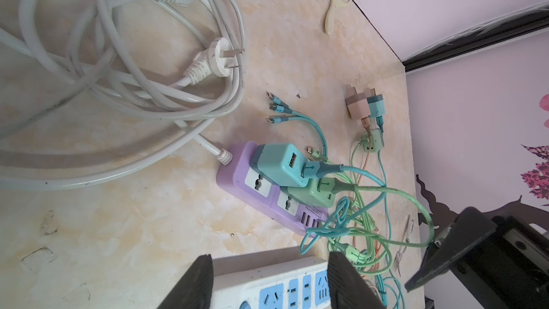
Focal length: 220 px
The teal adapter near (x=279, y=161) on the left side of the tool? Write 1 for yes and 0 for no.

0

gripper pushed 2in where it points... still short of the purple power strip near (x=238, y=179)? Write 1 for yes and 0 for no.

1

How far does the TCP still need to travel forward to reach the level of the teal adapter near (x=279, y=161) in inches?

Approx. 4in.

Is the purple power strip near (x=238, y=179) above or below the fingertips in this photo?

Above.

